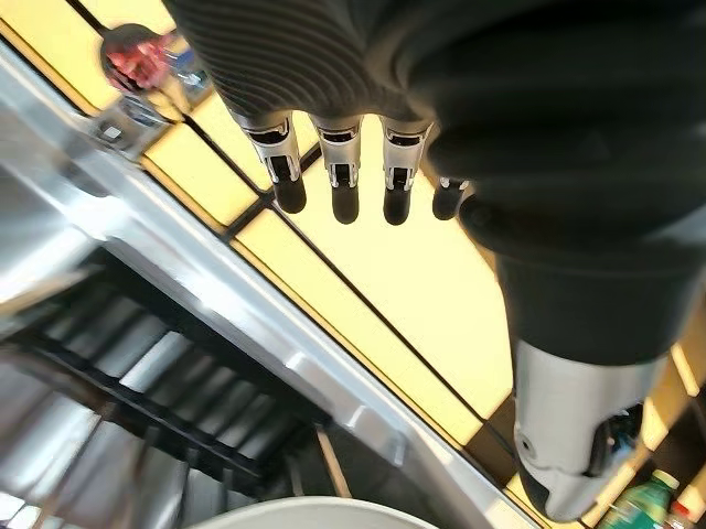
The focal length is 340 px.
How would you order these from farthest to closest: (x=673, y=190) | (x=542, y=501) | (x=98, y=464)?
(x=98, y=464) → (x=542, y=501) → (x=673, y=190)

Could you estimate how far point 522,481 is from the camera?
0.098m

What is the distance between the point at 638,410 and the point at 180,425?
0.180 meters

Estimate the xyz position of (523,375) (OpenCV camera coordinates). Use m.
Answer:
(0.037, 0.021, 0.078)

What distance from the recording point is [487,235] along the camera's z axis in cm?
6.3

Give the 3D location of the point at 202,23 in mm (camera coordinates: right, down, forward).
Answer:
(-29, -48, 64)

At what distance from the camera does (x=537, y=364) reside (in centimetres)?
7.3

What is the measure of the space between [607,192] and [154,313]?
0.177 m

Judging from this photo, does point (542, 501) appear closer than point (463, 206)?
No

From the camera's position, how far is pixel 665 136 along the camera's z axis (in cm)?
4.5

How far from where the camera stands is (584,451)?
80 millimetres

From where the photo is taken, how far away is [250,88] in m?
0.079

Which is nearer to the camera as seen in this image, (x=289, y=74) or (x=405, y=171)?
(x=289, y=74)

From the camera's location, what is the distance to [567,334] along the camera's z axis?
0.064m

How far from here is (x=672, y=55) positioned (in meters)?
0.042

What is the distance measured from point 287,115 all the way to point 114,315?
121 millimetres

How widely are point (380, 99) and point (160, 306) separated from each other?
143 mm

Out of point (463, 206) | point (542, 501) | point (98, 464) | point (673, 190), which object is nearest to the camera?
point (673, 190)

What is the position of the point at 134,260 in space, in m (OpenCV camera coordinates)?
(-0.103, -0.010, 0.158)

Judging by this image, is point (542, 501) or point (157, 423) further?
point (157, 423)

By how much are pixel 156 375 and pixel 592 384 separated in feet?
0.571

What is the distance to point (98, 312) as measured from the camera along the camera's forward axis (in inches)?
5.98

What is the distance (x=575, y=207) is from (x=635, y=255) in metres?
0.012
